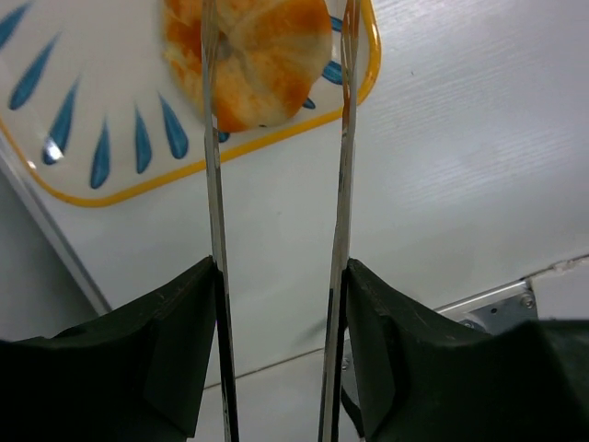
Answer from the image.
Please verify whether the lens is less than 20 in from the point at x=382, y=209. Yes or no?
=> Yes.
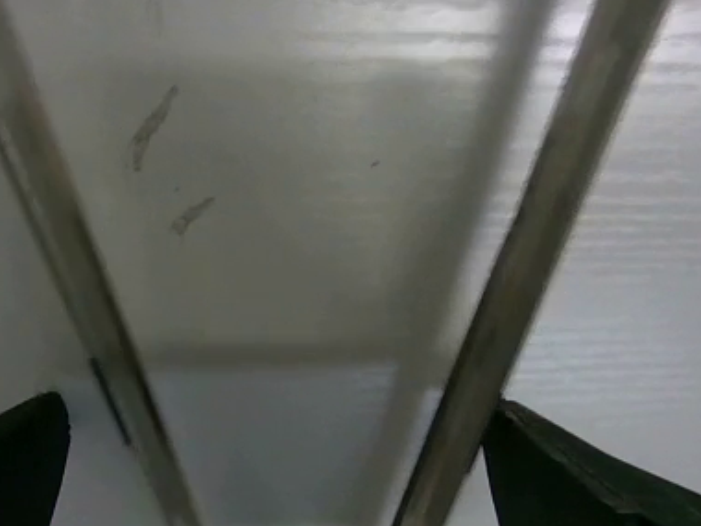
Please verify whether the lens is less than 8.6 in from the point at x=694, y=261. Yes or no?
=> Yes.
